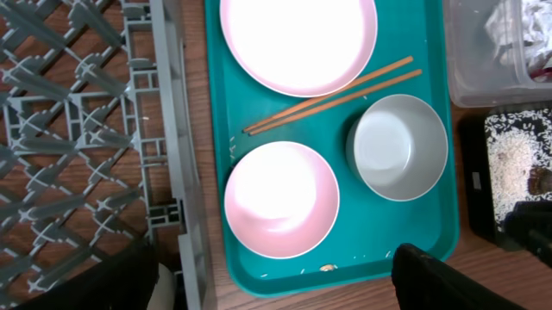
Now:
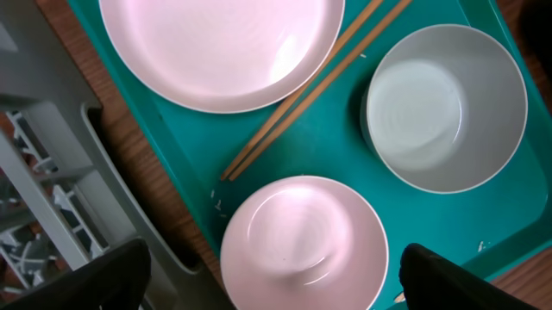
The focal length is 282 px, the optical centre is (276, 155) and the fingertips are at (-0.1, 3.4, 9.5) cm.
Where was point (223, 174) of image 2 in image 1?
[247, 128]
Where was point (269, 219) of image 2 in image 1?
[262, 172]
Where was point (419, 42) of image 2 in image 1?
[398, 102]
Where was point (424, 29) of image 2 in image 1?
[405, 94]
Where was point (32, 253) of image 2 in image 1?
[96, 115]
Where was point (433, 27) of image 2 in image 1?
[409, 96]
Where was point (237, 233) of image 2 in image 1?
[237, 173]
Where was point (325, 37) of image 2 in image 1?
[349, 74]
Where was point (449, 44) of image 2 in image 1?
[414, 111]
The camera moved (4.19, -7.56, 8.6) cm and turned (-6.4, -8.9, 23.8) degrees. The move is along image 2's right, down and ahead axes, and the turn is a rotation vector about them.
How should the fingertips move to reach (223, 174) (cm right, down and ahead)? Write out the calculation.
Match in image 1: (247, 128)
Lens distortion: small
With the camera's turn undone = (247, 128) rotated by (6.4, 8.9, -23.8) degrees = (275, 102)
Parallax in y = 102 - 174 = -72 px
Pixels from centre = 102 - 155 = -53 px
Depth = (focal length * move down - pixels from centre * move ahead) / parallax = (282 * (-7.56) - (-53) * 8.6) / (-72) = (-2131.92 - (-455.8)) / (-72) = -1676.12 / (-72) = 23.3 cm
Right of the camera = (x - centre x) * depth / focal length = (223 - 276) * 23.3 / 282 = -4.4 cm
Down from the camera = (y - centre y) * depth / focal length = (174 - 155) * 23.3 / 282 = 1.6 cm
From the fingertips = (right, down, depth) - fingertips = (-4.4, 1.6, 23.3) - (-0.1, 3.4, 9.5) = (-4.3, -1.8, 13.8) cm
Would closing now pinch that exact spot? no
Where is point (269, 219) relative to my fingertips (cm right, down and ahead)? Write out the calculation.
Match in image 1: (262, 172)
Lens distortion: small
With the camera's turn undone = (262, 172) rotated by (6.4, 8.9, -23.8) degrees = (306, 137)
Parallax in y = 137 - 219 = -82 px
Pixels from centre = 137 - 155 = -18 px
Depth = (focal length * move down - pixels from centre * move ahead) / parallax = (282 * (-7.56) - (-18) * 8.6) / (-82) = (-2131.92 - (-154.8)) / (-82) = -1977.12 / (-82) = 24.1 cm
Right of the camera = (x - centre x) * depth / focal length = (269 - 276) * 24.1 / 282 = -0.6 cm
Down from the camera = (y - centre y) * depth / focal length = (219 - 155) * 24.1 / 282 = 5.5 cm
From the fingertips = (right, down, depth) - fingertips = (-0.6, 5.5, 24.1) - (-0.1, 3.4, 9.5) = (-0.5, 2.1, 14.6) cm
Would closing now pinch that exact spot? no
